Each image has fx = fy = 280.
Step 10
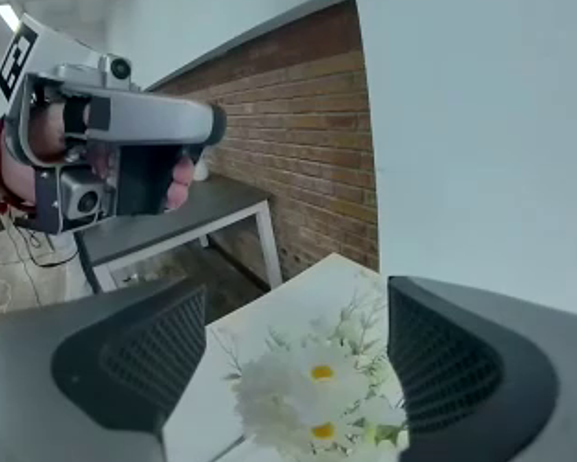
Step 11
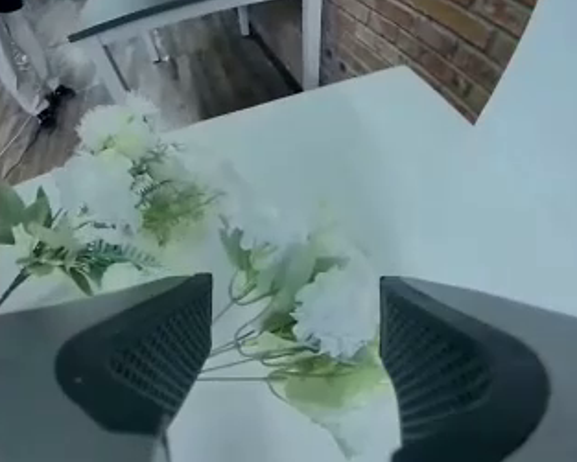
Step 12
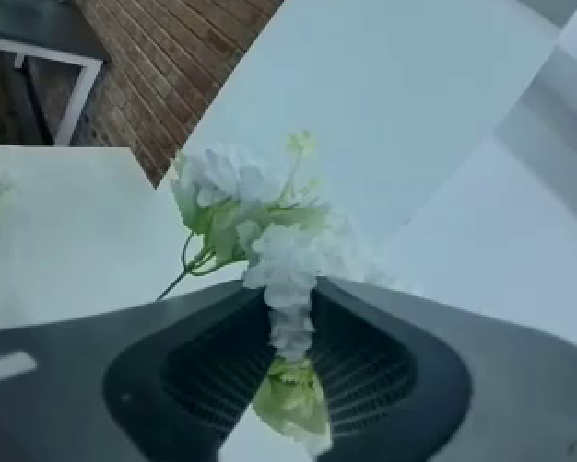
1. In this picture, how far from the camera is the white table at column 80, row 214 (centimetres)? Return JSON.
{"result_cm": 46.2}
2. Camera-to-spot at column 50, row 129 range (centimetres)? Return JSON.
{"result_cm": 118.9}
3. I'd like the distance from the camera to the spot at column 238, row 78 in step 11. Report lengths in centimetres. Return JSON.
{"result_cm": 147.2}
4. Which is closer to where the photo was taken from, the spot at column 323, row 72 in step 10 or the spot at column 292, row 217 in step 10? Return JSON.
{"result": "spot at column 323, row 72 in step 10"}
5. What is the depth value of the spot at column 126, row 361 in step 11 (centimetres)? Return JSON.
{"result_cm": 6.3}
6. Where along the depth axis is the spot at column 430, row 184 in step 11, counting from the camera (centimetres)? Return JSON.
{"result_cm": 27.8}
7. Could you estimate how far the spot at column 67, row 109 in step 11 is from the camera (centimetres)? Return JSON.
{"result_cm": 149.0}
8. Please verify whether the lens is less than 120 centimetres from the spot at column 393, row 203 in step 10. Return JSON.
{"result": true}
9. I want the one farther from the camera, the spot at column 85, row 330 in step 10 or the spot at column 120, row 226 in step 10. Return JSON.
{"result": "spot at column 120, row 226 in step 10"}
